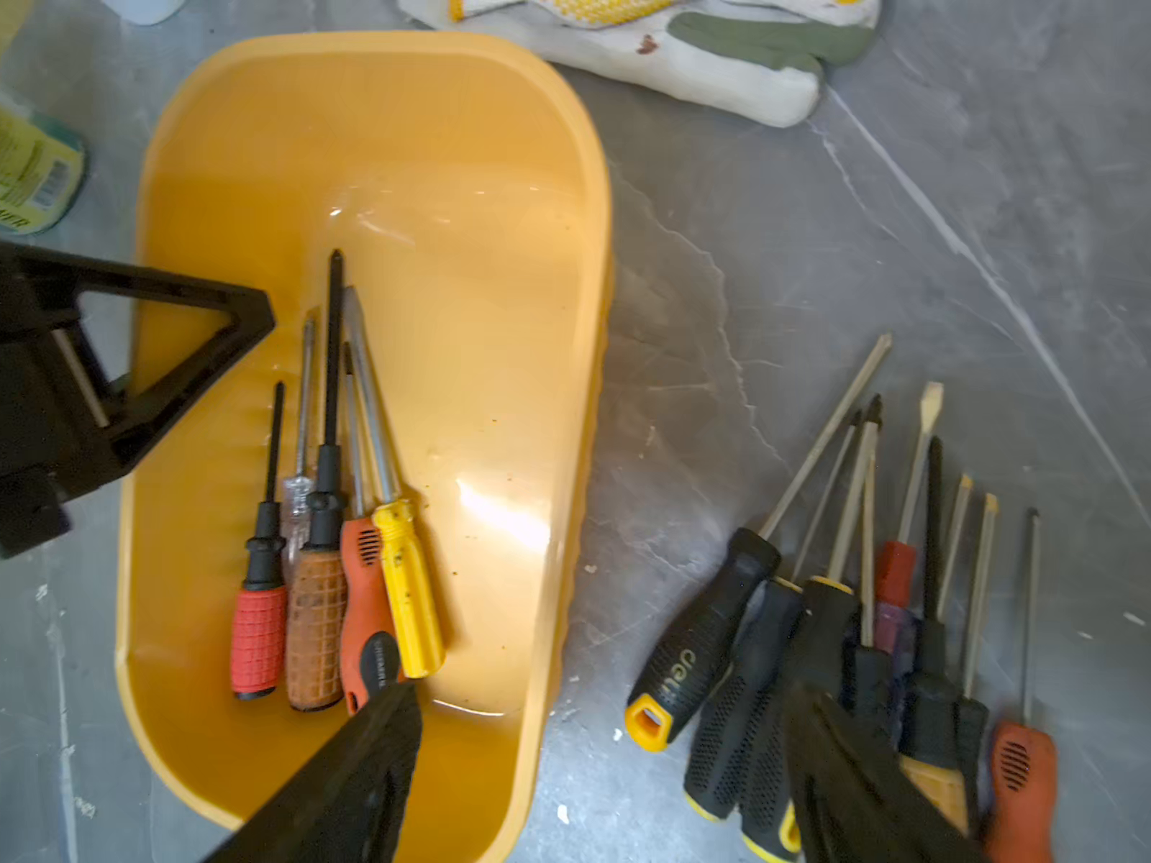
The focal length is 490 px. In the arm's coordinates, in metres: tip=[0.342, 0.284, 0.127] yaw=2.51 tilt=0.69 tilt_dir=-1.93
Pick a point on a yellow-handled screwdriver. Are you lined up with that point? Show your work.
Yellow-handled screwdriver: pixel (401, 552)
Going straight down, the gripper lands at: (645, 617)
Offset right in the image ≈ -0.097 m
Offset up in the image ≈ 0.024 m
Image right, in the arm's axes = (cos(yaw), sin(yaw)) = (cos(2.51), sin(2.51)) = (-0.807, 0.590)
Image up, in the arm's axes = (-sin(yaw), cos(yaw)) = (-0.590, -0.807)
Move = offset right · image right + offset up · image up = -0.097 · (-0.807, 0.590) + 0.024 · (-0.590, -0.807) = (0.064, -0.077) m
Target = tip + move = (0.342, 0.284) + (0.064, -0.077) = (0.406, 0.207) m
Distance to move = √(0.064² + (-0.077)²) = 0.100 m
Lined up (within 0.02 m)? 0.100 ≥ 0.02, so no
